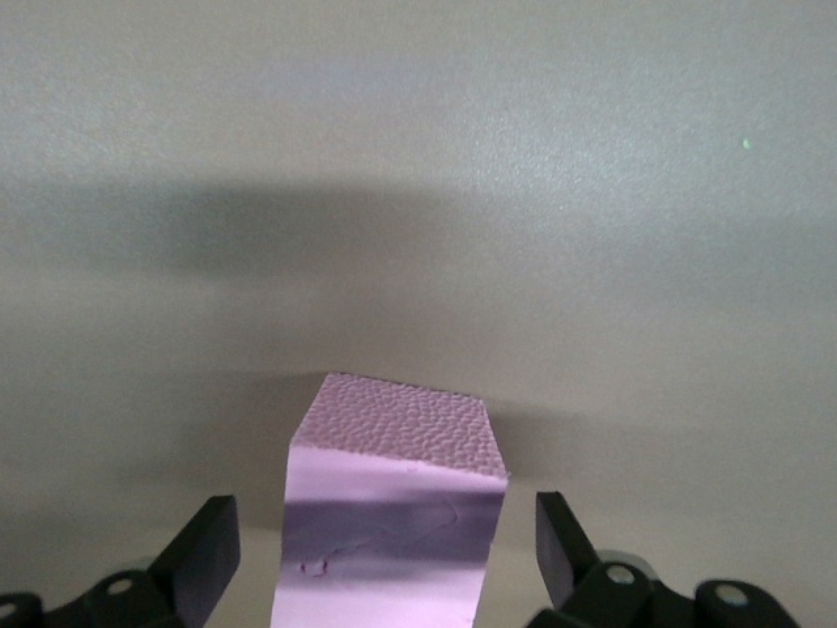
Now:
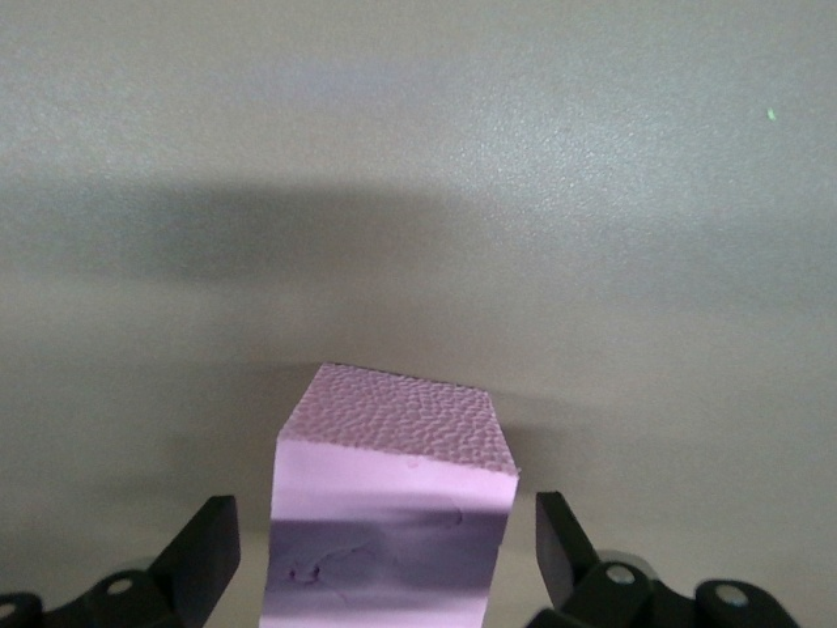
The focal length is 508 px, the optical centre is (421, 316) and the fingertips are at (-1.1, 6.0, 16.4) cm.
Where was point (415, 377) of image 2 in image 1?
[414, 385]
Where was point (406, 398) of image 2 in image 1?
[406, 406]
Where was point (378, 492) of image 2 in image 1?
[380, 494]
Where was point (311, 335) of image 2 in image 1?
[317, 344]
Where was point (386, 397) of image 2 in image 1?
[388, 405]
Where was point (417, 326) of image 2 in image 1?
[417, 336]
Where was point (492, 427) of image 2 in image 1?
[485, 433]
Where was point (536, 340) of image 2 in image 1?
[529, 350]
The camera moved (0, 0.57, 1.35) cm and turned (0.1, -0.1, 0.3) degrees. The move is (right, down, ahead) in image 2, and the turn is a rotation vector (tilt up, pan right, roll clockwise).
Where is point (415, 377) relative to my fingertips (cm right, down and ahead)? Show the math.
In image 1: (414, 385)
Lens distortion: small, but the parallax is too slight for a reliable depth
Depth by eye ≈ 18.0 cm
Right of the camera = (x − centre x) × depth ÷ focal length = (415 − 421) × 18.0 ÷ 508 = -0.2 cm
Down from the camera = (y − centre y) × depth ÷ focal length = (377 − 316) × 18.0 ÷ 508 = 2.2 cm
From the fingertips = (right, down, depth) − fingertips = (-0.2, 2.2, 18.0) − (-1.1, 6.0, 16.4) = (0.9, -3.8, 1.6) cm
Between the fingers? no
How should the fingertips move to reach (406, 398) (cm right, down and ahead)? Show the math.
In image 1: (406, 406)
Lens distortion: small
Corrected for the turn = (406, 406) rotated by (-0.1, 0.1, -0.3) degrees = (407, 407)
Parallax in y = 407 − 398 = 9 px, too small to triangulate
Depth by eye ≈ 15.9 cm
Right of the camera = (x − centre x) × depth ÷ focal length = (406 − 421) × 15.9 ÷ 508 = -0.5 cm
Down from the camera = (y − centre y) × depth ÷ focal length = (398 − 316) × 15.9 ÷ 508 = 2.6 cm
From the fingertips = (right, down, depth) − fingertips = (-0.5, 2.6, 15.9) − (-1.1, 6.0, 16.4) = (0.6, -3.4, -0.5) cm
Between the fingers? no
